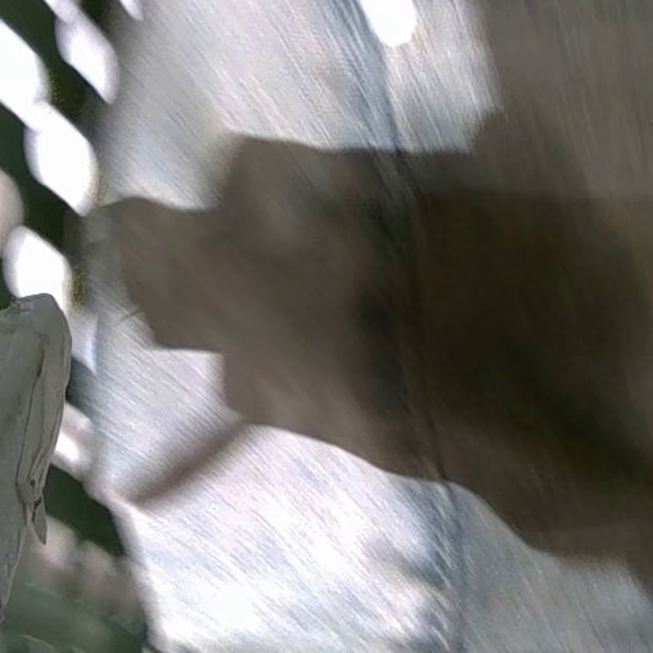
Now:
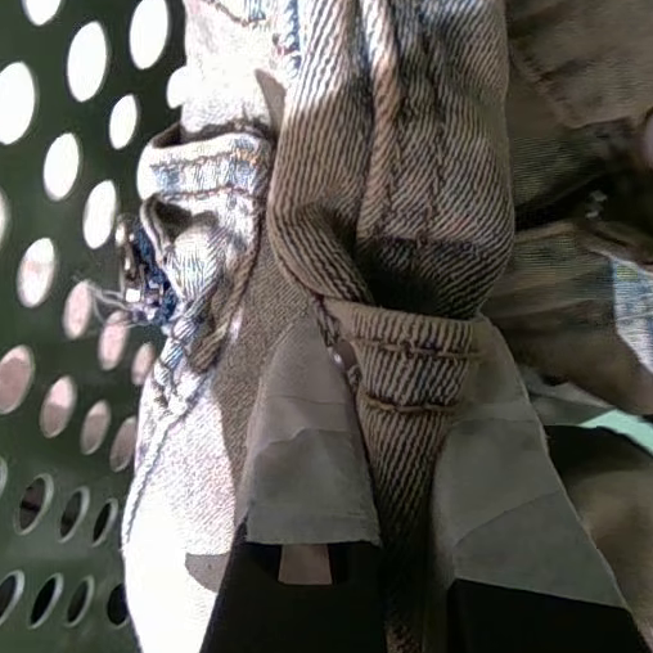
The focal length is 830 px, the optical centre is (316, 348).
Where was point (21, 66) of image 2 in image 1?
out of view
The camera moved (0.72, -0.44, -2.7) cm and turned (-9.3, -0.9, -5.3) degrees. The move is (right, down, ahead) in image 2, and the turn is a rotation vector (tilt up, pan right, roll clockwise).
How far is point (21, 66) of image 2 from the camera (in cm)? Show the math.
In image 1: out of view, so can't triangulate
Estimated depth ≈ 15.5 cm
